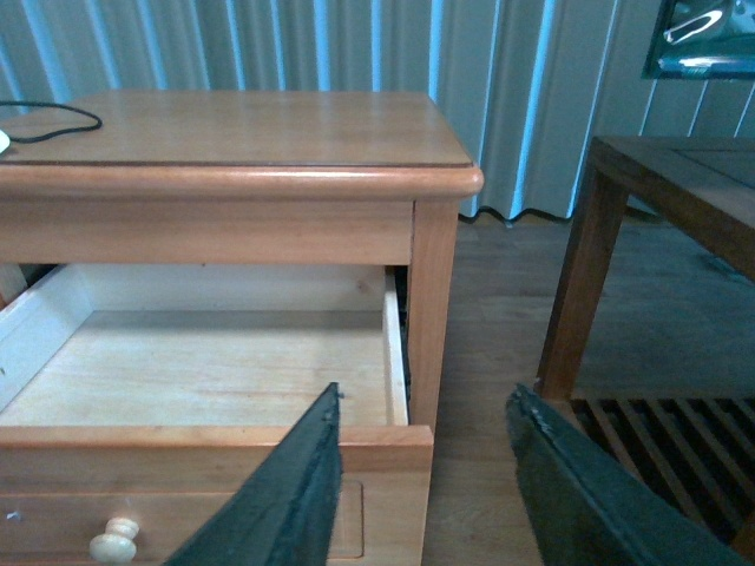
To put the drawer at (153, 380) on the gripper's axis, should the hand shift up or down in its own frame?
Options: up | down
down
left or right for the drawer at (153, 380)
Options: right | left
left
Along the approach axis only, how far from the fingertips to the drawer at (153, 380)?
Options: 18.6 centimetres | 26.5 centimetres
26.5 centimetres
